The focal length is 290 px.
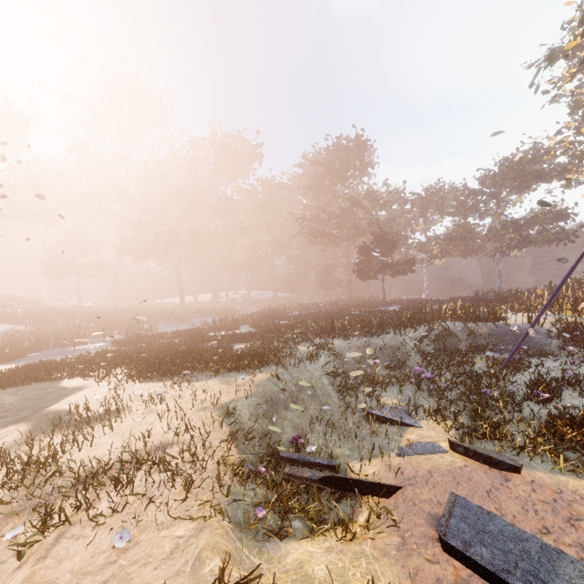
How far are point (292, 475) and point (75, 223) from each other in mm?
72570

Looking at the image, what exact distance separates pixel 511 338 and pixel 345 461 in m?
12.1

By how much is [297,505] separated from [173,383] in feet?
19.2

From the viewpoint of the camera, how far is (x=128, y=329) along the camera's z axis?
29453mm

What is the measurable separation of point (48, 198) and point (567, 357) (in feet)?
195

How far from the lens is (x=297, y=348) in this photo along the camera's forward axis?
13461mm

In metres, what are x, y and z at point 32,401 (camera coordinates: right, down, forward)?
(-8.47, 3.56, 9.52)

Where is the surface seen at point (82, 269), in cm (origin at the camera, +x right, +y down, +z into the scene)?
(-3503, -374, 4884)

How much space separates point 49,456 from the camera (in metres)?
5.85

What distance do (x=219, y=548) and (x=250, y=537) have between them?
49 cm

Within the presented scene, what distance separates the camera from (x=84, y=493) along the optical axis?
482cm

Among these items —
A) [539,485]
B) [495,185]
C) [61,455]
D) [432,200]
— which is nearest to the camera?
[539,485]

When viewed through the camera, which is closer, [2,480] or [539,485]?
[539,485]

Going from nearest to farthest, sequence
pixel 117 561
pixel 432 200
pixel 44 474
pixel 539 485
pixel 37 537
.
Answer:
pixel 117 561 → pixel 37 537 → pixel 539 485 → pixel 44 474 → pixel 432 200

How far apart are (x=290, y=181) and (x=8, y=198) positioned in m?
47.7

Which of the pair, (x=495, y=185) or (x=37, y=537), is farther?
(x=495, y=185)

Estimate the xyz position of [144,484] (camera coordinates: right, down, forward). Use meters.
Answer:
(-2.45, 3.21, 4.86)

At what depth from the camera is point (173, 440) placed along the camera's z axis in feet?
19.4

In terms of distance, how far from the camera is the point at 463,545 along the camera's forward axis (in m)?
3.79

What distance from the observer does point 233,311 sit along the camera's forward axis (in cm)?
4741

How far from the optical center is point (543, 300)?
21734 mm

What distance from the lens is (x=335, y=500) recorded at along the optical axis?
16.1 feet

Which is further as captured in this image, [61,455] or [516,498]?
[61,455]
